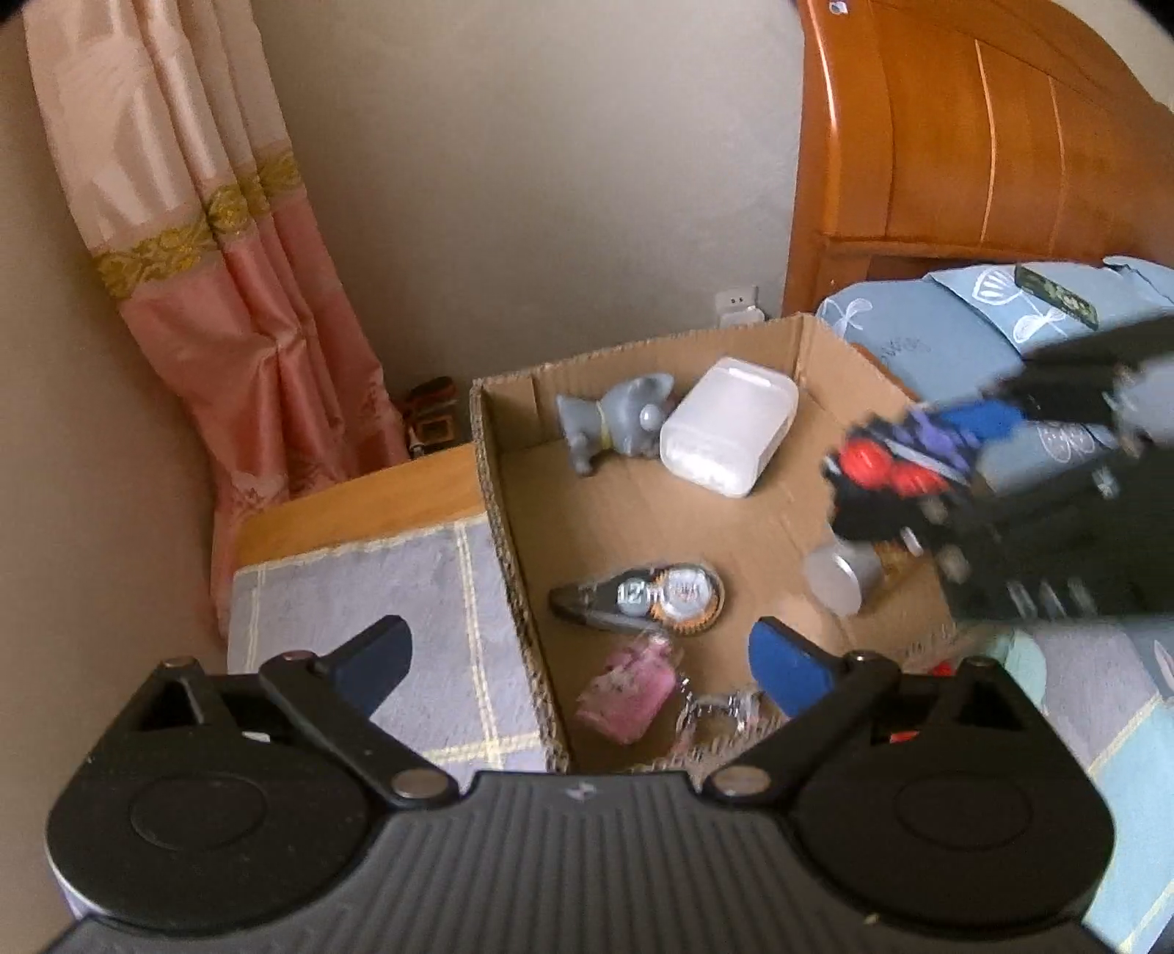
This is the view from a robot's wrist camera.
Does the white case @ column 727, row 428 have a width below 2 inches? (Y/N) N.
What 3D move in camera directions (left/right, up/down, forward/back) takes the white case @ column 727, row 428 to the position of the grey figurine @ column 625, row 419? 2.3 inches left, 0.3 inches up and 0.5 inches forward.
